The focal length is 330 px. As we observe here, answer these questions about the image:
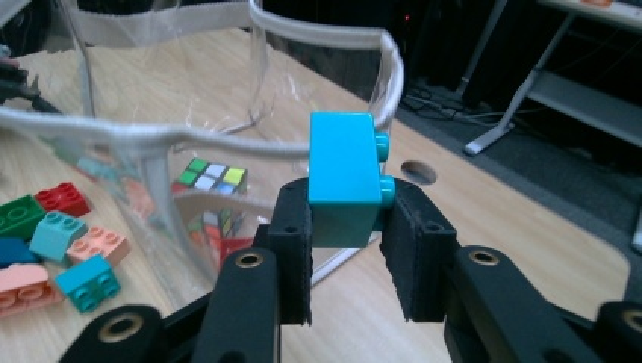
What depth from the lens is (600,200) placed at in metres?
1.585

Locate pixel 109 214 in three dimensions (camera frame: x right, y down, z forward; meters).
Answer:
(-0.208, 0.032, 0.323)

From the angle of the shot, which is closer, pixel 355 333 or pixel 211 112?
pixel 355 333

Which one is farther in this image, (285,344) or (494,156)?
(494,156)

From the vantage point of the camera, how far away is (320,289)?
300 millimetres

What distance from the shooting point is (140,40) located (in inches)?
10.76

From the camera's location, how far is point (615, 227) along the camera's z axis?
145.3 cm

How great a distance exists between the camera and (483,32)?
1.974m

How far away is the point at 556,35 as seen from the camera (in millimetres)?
1532

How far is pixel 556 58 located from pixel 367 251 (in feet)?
6.474

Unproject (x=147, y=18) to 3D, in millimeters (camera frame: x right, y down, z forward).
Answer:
(-148, -139, 280)

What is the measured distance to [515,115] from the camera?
78.67 inches

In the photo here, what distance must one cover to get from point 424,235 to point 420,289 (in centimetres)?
1.3

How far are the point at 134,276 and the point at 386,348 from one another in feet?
0.729

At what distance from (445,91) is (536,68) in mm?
621

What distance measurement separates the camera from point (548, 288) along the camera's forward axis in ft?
1.120

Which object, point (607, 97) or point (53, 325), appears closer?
point (53, 325)

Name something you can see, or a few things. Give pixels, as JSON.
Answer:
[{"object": "pouch", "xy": [227, 129]}, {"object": "turquoise brick", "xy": [342, 177]}]
